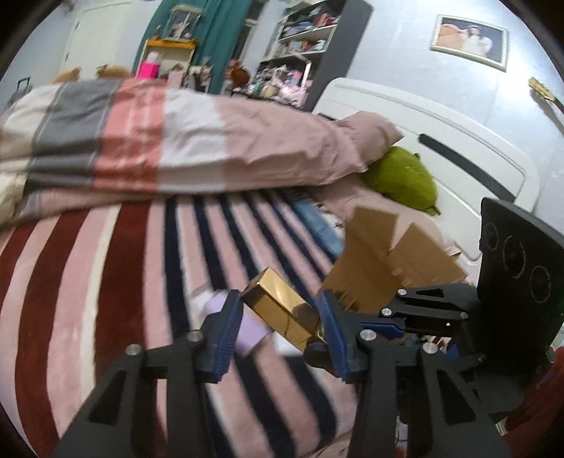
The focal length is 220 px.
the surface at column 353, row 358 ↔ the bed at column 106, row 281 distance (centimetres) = 33.1
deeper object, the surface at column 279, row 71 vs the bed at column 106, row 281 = surface at column 279, row 71
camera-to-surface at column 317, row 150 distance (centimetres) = 59.6
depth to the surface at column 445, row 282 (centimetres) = 28.1
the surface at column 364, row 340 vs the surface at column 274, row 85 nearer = surface at column 364, row 340
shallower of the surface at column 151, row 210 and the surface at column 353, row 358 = surface at column 353, row 358
